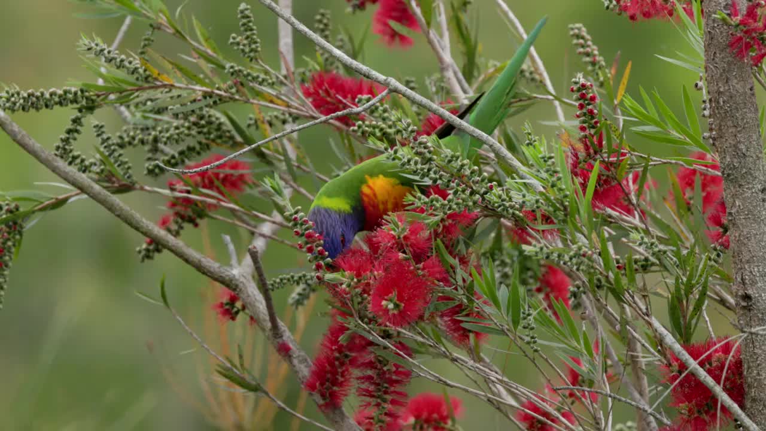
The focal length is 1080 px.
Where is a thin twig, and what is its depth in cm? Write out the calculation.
Location: (286, 133)
Opposite edges: (169, 170), (388, 92)
Apparent size = √((388 - 169)² + (170 - 92)²) = 232 px
True size ≈ 17.5 cm
Distance = focal length × true size / apparent size = 1080 × 17.5 / 232 = 81.5 cm
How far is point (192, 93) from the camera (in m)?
1.13
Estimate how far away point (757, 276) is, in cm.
80.8
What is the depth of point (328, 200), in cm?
112.4
